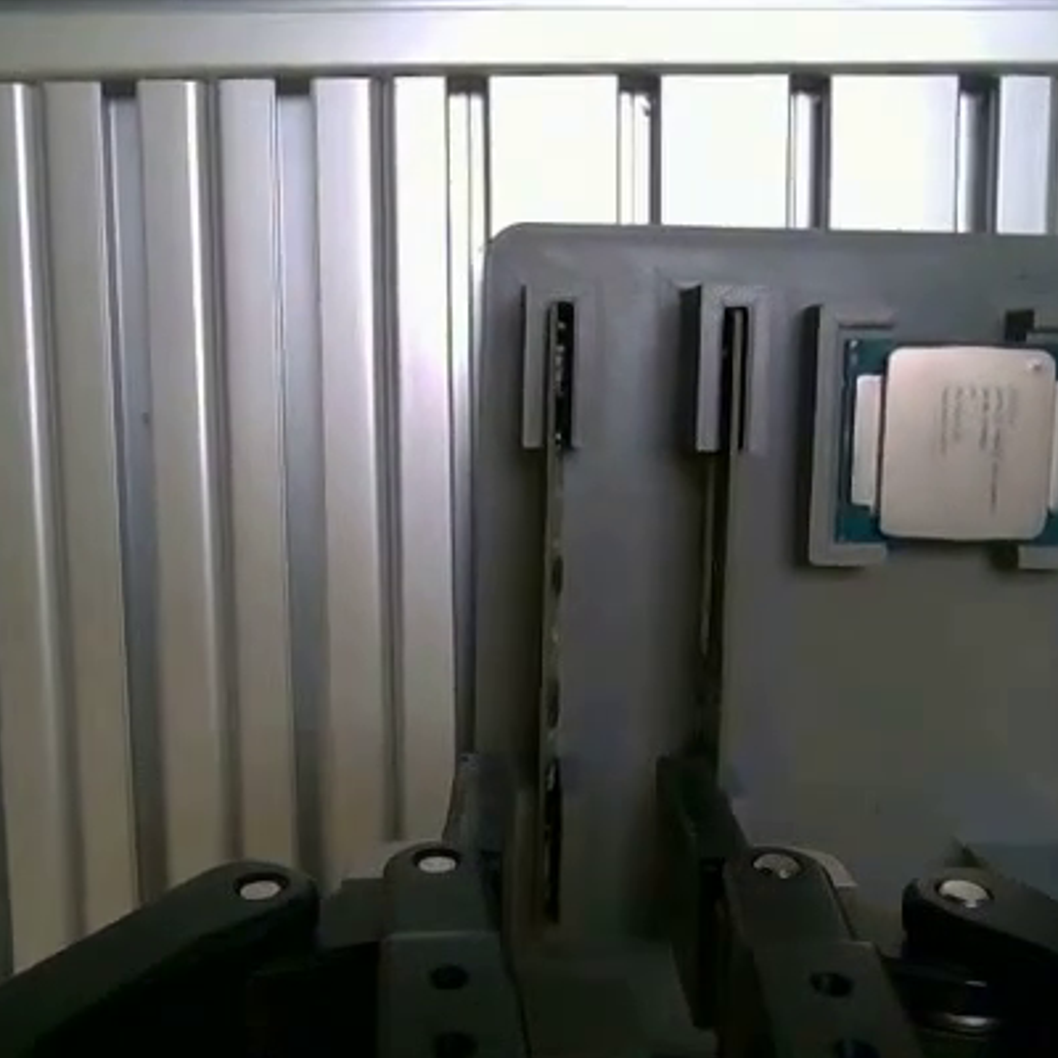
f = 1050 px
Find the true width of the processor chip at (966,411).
3.8 centimeters
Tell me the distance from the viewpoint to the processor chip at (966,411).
22.5 centimeters
